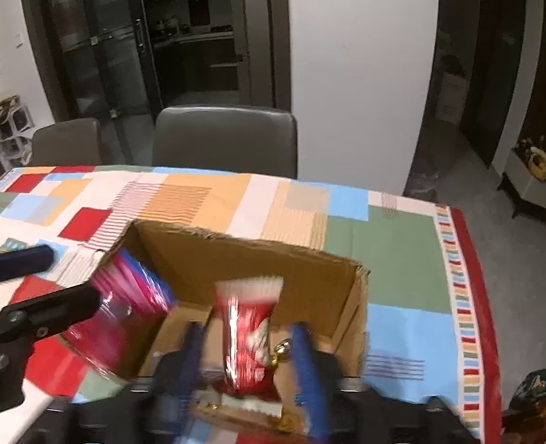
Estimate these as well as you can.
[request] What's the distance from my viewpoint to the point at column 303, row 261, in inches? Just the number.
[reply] 9.9
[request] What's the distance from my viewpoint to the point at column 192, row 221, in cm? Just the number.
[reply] 50.3
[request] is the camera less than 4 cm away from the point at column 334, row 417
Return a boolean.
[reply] false
